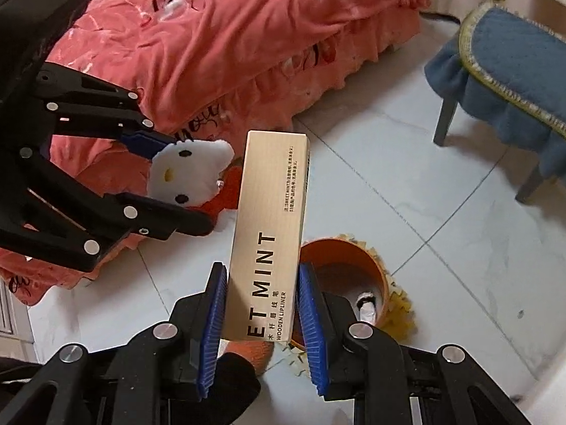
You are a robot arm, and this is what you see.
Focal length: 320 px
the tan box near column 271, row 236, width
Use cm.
It's about 2.5 centimetres across.
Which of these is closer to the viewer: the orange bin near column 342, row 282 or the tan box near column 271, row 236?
The tan box is closest.
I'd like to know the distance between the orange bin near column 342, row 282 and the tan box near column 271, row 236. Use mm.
693 millimetres
